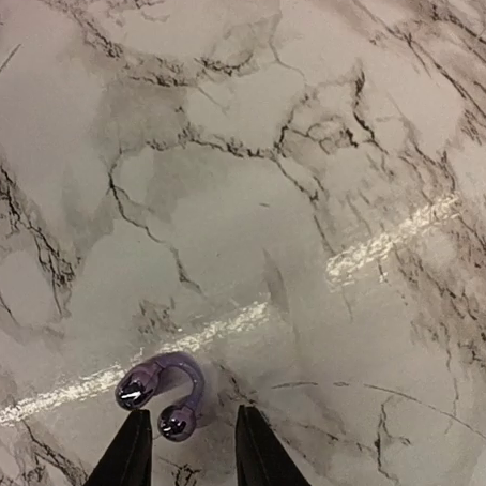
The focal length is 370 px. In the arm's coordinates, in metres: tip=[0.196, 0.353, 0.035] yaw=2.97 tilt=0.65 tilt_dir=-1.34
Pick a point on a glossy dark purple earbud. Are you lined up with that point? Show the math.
Glossy dark purple earbud: pixel (139, 384)
Where the gripper would land, going straight down: (214, 402)
Gap right in the picture ≈ -0.020 m
Gap up in the picture ≈ 0.009 m
Picture right, in the arm's axes = (cos(yaw), sin(yaw)) = (cos(2.97), sin(2.97)) = (-0.985, 0.171)
Picture up, in the arm's axes = (-sin(yaw), cos(yaw)) = (-0.171, -0.985)
Move = gap right × picture right + gap up × picture up = -0.020 × (-0.985, 0.171) + 0.009 × (-0.171, -0.985) = (0.018, -0.012) m
Target = tip + move = (0.196, 0.353) + (0.018, -0.012) = (0.214, 0.341) m
Length of the move = √(0.018² + (-0.012)²) = 0.022 m
Lined up (within 0.02 m)? 0.022 ≥ 0.02, so no
